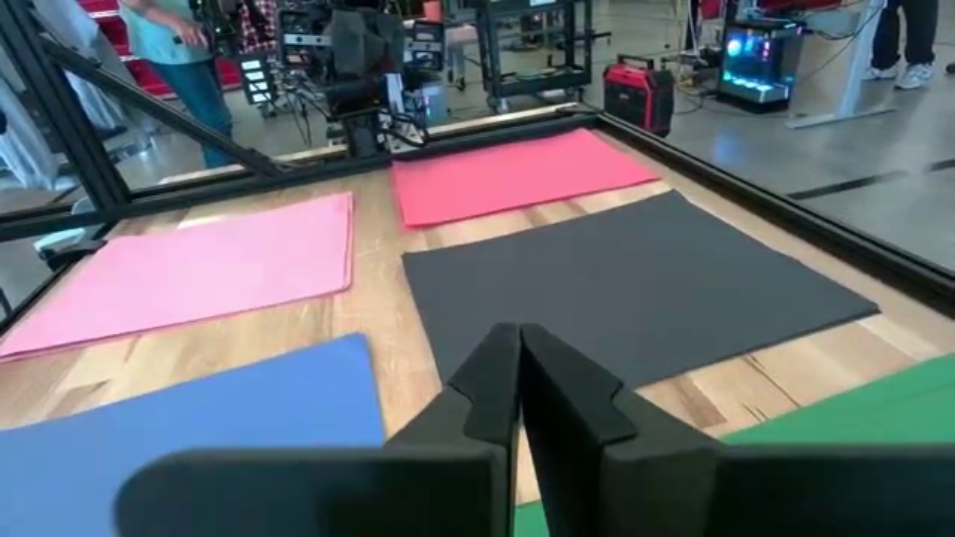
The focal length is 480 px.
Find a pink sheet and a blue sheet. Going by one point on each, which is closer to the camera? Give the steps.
Pink sheet: at (243, 263), depth ~ 51.2 cm
Blue sheet: at (293, 402), depth ~ 32.3 cm
Comparison: 32.3 < 51.2
Closer: blue sheet
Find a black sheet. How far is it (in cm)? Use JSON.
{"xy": [648, 284], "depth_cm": 39.1}
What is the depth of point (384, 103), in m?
0.709
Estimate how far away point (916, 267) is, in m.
0.340
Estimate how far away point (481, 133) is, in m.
0.780
